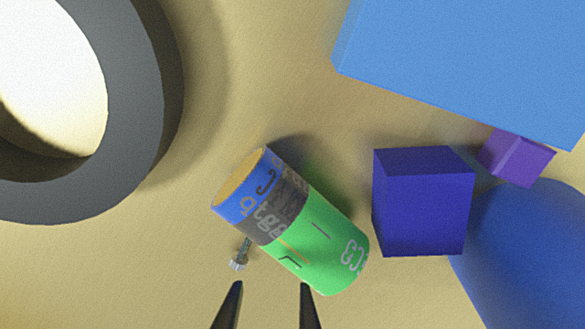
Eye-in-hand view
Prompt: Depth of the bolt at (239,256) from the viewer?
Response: 17cm

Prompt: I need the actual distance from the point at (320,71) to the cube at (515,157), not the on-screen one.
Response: 8cm

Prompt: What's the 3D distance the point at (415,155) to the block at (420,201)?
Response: 2cm

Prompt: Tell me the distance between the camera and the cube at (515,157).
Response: 14cm

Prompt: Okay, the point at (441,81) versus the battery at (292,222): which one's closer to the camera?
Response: The point at (441,81)

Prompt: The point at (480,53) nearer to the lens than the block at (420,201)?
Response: Yes

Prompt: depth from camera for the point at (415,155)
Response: 15cm

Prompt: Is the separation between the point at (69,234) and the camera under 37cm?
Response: Yes

